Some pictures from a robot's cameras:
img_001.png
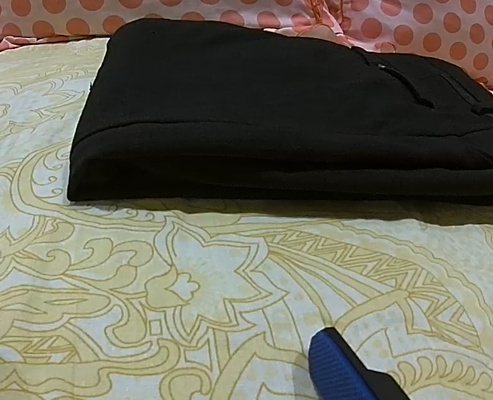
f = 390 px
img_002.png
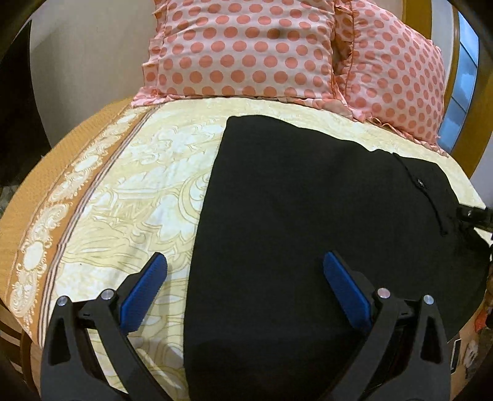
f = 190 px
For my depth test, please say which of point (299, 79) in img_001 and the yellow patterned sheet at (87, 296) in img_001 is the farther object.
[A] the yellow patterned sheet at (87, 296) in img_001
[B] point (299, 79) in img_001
[B] point (299, 79) in img_001
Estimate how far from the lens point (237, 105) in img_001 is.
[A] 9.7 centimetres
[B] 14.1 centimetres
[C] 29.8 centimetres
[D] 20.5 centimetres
[D] 20.5 centimetres
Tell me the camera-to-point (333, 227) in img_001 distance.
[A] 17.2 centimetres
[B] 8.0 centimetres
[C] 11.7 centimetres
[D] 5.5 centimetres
[A] 17.2 centimetres
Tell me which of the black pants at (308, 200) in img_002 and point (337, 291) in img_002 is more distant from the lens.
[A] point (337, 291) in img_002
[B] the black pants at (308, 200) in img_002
[B] the black pants at (308, 200) in img_002
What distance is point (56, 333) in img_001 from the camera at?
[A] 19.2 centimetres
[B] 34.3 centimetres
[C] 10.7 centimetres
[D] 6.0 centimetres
[C] 10.7 centimetres
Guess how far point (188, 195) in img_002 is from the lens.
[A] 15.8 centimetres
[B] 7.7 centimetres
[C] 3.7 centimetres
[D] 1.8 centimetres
[A] 15.8 centimetres
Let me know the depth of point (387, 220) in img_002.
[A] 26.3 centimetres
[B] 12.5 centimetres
[B] 12.5 centimetres
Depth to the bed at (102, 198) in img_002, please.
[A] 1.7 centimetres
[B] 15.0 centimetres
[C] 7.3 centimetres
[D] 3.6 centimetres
[B] 15.0 centimetres
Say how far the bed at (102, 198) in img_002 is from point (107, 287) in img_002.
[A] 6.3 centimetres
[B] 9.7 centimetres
[B] 9.7 centimetres
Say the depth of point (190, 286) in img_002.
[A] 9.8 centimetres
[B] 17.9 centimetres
[A] 9.8 centimetres
